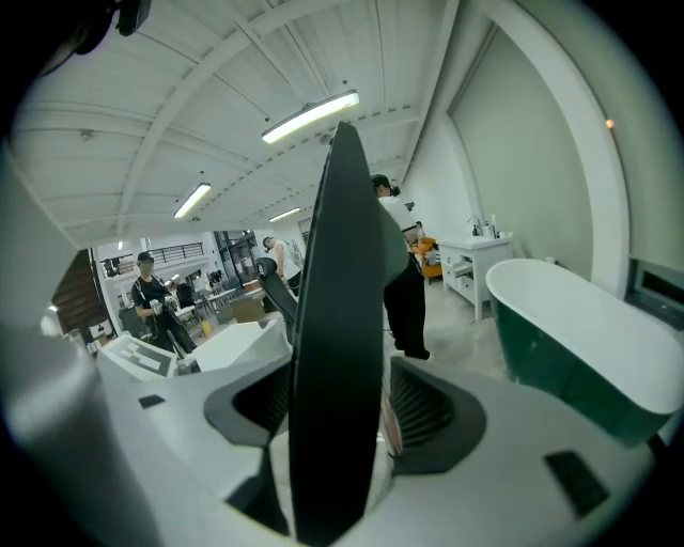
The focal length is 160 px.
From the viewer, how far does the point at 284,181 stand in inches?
130.09

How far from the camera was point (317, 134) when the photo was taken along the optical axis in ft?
6.830

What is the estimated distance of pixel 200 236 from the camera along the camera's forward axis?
4.416 meters

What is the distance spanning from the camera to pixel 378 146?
2.904 metres

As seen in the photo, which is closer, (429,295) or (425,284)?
(429,295)

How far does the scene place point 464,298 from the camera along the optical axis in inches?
71.81

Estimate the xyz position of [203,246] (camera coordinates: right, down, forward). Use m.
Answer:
(-4.752, -0.983, 4.458)

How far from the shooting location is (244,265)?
4.846 meters

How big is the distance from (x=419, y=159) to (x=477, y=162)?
73.07 inches

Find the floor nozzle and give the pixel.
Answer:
[339,321]

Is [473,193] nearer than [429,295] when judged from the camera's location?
Yes

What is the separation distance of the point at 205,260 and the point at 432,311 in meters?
6.412

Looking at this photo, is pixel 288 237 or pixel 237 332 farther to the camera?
pixel 288 237

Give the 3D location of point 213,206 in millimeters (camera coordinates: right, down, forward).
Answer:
(-2985, -1574, 2962)

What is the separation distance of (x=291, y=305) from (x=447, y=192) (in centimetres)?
284.7

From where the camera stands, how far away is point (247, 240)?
4.693m

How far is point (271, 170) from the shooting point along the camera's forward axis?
2444mm

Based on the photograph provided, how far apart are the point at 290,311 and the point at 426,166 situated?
139.70 inches
